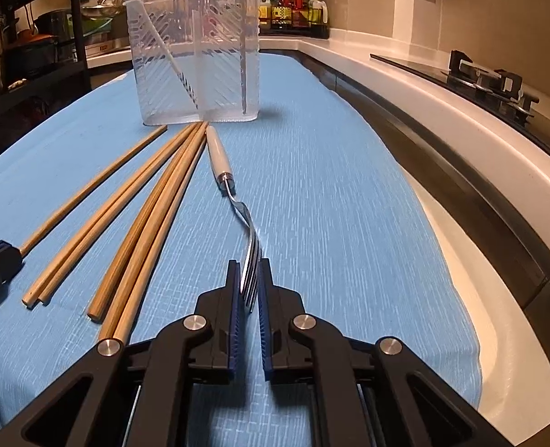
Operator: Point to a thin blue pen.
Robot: Thin blue pen not visible.
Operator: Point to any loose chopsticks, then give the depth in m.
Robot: <138, 222>, 0.151 m
